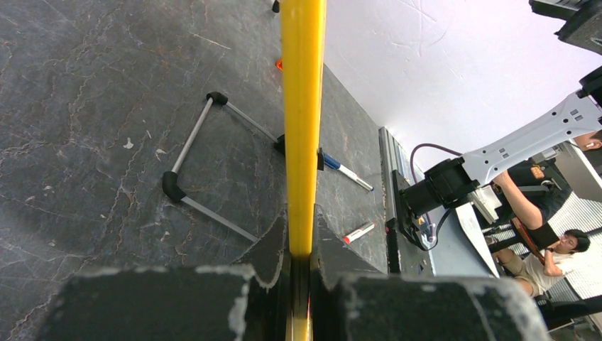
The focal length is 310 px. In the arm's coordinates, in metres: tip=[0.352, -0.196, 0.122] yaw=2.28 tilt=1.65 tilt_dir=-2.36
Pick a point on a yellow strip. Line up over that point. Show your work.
Yellow strip: at (308, 37)
Where the gripper would land: (185, 289)
Error right in the picture ≈ -0.066 m (measured parallel to the ground, though from here the point appears right of the landing spot)
Error up in the picture ≈ -0.045 m (measured parallel to the ground, though from here the point appears above the landing spot)
Picture right, in the arm's axes = (cos(yaw), sin(yaw)) = (cos(2.28), sin(2.28)) = (-0.651, 0.759)
Picture up, in the arm's axes = (-sin(yaw), cos(yaw)) = (-0.759, -0.651)
Move = error right × picture right + error up × picture up = -0.066 × (-0.651, 0.759) + (-0.045) × (-0.759, -0.651) = (0.077, -0.021) m
Target = tip + move = (0.352, -0.196) + (0.077, -0.021) = (0.429, -0.217) m
Length of the move = √(0.077² + (-0.021)²) = 0.080 m
Lined up before the move (within 0.02 m)? 0.080 ≥ 0.02, so no
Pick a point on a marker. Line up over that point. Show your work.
Marker: at (331, 163)
Where the gripper would land: (185, 289)
Error right in the picture ≈ 0.170 m
Error up in the picture ≈ 0.253 m
Picture right, in the arm's axes = (cos(yaw), sin(yaw)) = (cos(2.28), sin(2.28)) = (-0.651, 0.759)
Picture up, in the arm's axes = (-sin(yaw), cos(yaw)) = (-0.759, -0.651)
Move = error right × picture right + error up × picture up = 0.170 × (-0.651, 0.759) + 0.253 × (-0.759, -0.651) = (-0.303, -0.036) m
Target = tip + move = (0.352, -0.196) + (-0.303, -0.036) = (0.049, -0.232) m
Length of the move = √((-0.303)² + (-0.036)²) = 0.305 m
Lined up before the move (within 0.02 m)? 0.305 ≥ 0.02, so no
